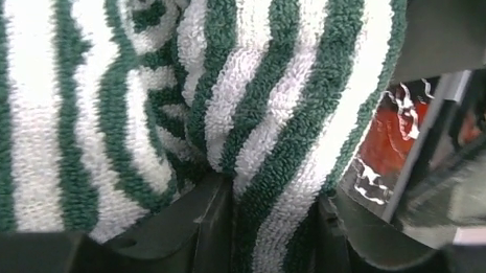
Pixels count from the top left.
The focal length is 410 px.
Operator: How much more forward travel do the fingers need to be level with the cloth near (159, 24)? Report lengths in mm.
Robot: 23 millimeters.
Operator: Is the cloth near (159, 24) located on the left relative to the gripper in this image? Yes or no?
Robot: Yes.
